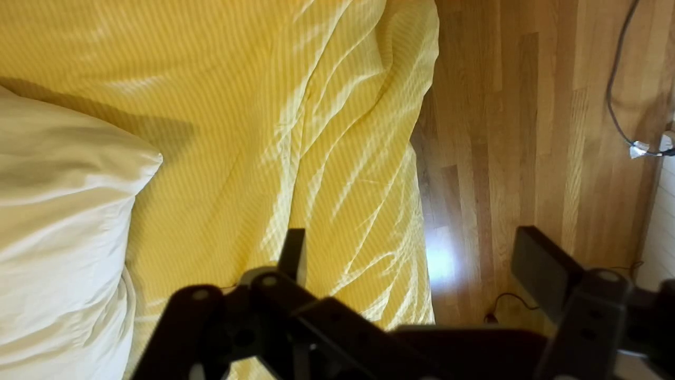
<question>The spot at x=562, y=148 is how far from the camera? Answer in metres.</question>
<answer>The depth is 1.581 metres.</answer>
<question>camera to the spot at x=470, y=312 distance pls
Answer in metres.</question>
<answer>Its depth is about 2.119 metres.</answer>
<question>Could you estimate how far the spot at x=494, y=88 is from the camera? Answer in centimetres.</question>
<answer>Looks like 143.3 centimetres.</answer>
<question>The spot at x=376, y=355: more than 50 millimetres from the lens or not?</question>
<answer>Yes.</answer>
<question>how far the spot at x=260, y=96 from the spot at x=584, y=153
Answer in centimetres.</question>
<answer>My estimate is 160.3 centimetres.</answer>
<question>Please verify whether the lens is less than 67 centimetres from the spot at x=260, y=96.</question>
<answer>Yes.</answer>
